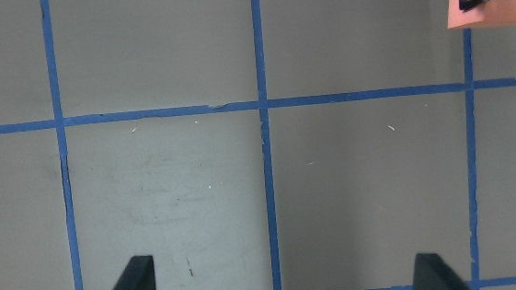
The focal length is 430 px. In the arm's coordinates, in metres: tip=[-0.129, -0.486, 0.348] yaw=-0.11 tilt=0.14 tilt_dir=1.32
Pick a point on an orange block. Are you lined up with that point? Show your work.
Orange block: pixel (504, 10)
Where the gripper would land: (264, 171)
Offset right in the image ≈ 0.189 m
Offset up in the image ≈ 0.140 m
Image right, in the arm's axes = (cos(yaw), sin(yaw)) = (cos(-0.11), sin(-0.11)) = (0.994, -0.110)
Image up, in the arm's axes = (-sin(yaw), cos(yaw)) = (0.110, 0.994)
Move = offset right × image right + offset up × image up = 0.189 × (0.994, -0.110) + 0.140 × (0.110, 0.994) = (0.203, 0.118) m
Goal = tip + move = (-0.129, -0.486) + (0.203, 0.118) = (0.074, -0.368) m
Length of the move = √(0.203² + 0.118²) = 0.235 m
Lined up (within 0.02 m)? 0.235 ≥ 0.02, so no
